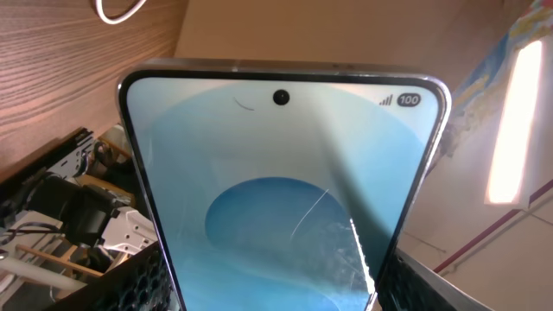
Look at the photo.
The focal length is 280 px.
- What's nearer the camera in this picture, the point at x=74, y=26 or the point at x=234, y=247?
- the point at x=234, y=247
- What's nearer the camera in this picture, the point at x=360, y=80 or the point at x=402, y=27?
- the point at x=360, y=80
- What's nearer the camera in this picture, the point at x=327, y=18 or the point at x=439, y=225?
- the point at x=327, y=18
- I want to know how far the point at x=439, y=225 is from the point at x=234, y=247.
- approx. 2.694 metres
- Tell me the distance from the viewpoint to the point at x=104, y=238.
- approx. 0.440 metres
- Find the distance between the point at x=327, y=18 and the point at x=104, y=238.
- approx. 0.712 metres
